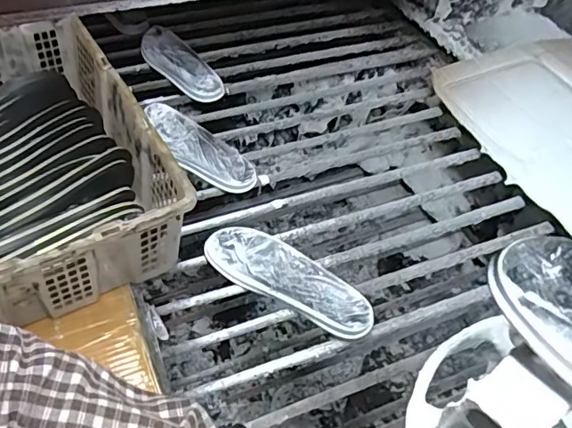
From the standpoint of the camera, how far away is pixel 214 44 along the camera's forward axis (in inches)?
48.49

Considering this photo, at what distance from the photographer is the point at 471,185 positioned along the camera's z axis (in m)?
1.05

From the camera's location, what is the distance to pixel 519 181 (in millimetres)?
1032

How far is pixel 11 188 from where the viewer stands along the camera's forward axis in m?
0.69

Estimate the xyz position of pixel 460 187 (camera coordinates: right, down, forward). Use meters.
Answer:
(0.321, -0.052, 1.051)

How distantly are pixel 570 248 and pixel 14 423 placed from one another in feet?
1.25

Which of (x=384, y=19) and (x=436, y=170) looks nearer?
(x=436, y=170)

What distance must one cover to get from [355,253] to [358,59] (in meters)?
0.58

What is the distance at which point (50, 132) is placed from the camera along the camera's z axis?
0.75 metres

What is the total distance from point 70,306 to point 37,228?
0.366 feet

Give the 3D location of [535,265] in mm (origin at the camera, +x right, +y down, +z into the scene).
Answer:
(160, 32, 376)

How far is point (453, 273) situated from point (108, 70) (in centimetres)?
97.5

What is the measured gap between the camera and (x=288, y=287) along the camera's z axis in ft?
2.62

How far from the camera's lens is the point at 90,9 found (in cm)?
86.7

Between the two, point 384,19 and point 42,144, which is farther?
point 384,19

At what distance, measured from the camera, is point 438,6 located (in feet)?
4.28

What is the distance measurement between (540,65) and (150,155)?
923 mm

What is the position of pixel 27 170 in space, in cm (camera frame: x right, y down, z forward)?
(-37.7, -6.3, 71.6)

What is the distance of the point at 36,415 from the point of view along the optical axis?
0.33 metres

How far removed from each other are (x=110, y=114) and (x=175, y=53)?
36.3 cm

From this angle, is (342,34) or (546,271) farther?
(342,34)

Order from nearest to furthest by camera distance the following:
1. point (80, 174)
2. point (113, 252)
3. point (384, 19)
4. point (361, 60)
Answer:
point (113, 252), point (80, 174), point (361, 60), point (384, 19)

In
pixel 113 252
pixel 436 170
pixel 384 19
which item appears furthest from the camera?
pixel 384 19
